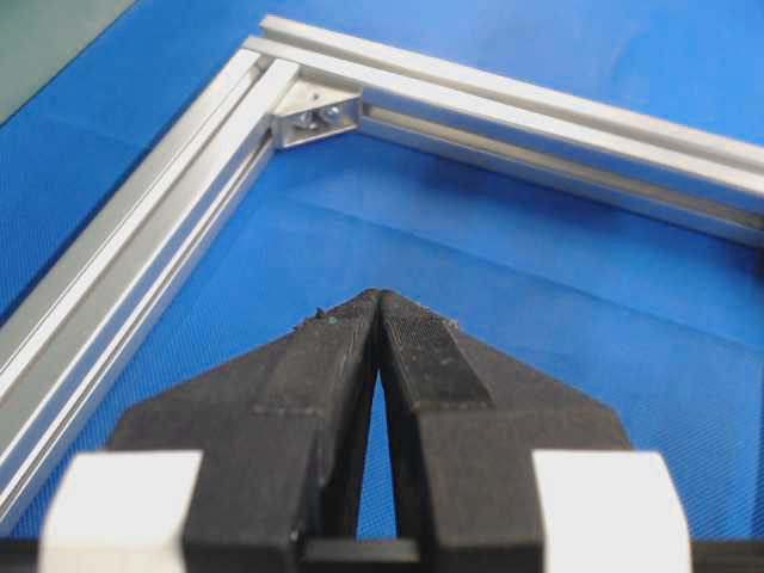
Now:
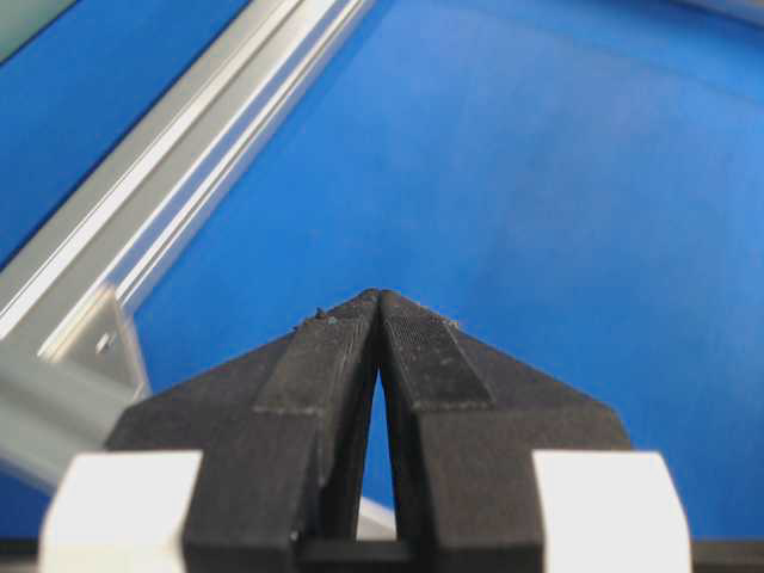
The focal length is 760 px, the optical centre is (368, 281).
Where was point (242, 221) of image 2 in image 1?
hidden
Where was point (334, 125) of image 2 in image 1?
hidden
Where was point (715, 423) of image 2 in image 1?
out of view
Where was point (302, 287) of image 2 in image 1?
out of view
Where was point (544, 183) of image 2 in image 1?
hidden
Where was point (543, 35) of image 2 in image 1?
[436, 246]
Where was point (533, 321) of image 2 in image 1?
out of view
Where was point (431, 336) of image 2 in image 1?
on the gripper
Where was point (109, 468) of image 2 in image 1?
on the gripper
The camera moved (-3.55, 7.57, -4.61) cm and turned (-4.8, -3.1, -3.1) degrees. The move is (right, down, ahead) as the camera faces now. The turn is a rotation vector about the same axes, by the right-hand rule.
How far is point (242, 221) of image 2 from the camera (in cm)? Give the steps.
In image 1: hidden, so can't triangulate
Depth ≈ 28.1 cm
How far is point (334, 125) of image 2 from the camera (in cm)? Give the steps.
In image 1: hidden, so can't triangulate
Depth ≈ 31.0 cm
